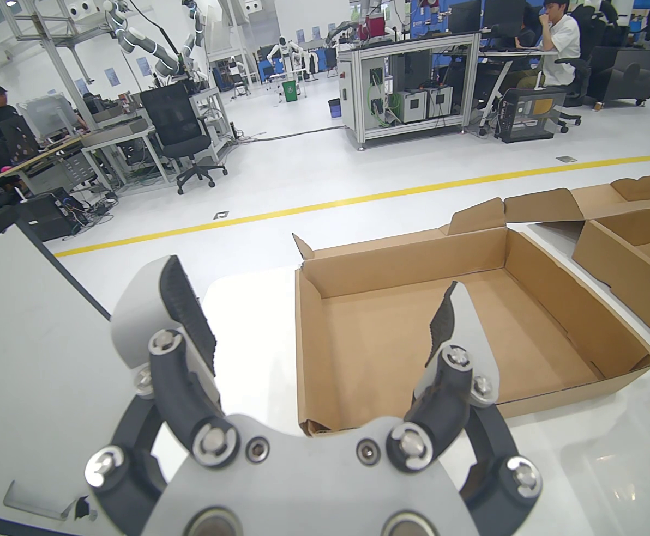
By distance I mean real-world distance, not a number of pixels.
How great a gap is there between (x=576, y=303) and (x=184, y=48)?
191.68 inches

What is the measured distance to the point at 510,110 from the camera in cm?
250.3

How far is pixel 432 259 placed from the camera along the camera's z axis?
39.9 centimetres

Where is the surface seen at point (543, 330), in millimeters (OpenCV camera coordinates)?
(267, 77, 316)

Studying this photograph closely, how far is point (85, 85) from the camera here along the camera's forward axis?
3.365 m

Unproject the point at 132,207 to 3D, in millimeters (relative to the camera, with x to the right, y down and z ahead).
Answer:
(-2197, -697, 2810)

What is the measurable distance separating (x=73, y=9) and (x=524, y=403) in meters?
5.215

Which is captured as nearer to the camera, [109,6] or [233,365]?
[233,365]

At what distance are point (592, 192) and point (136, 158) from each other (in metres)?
4.613

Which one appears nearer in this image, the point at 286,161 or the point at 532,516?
the point at 532,516

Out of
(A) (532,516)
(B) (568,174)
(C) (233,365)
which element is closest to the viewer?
(A) (532,516)

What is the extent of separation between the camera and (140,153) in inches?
135.23

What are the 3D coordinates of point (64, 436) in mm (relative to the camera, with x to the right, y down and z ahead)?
(-435, 283, 377)

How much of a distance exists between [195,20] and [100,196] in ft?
8.791

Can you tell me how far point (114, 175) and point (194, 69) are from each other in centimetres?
183.4

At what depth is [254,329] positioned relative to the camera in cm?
39.8

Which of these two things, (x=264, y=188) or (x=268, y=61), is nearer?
(x=264, y=188)

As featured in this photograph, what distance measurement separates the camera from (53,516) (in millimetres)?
323

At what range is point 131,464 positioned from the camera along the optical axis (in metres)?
0.061

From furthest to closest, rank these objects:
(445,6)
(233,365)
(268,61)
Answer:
(268,61) > (445,6) > (233,365)

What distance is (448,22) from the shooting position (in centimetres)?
273.5

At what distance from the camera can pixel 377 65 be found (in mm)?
2546

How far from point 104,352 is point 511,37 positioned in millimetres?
3762
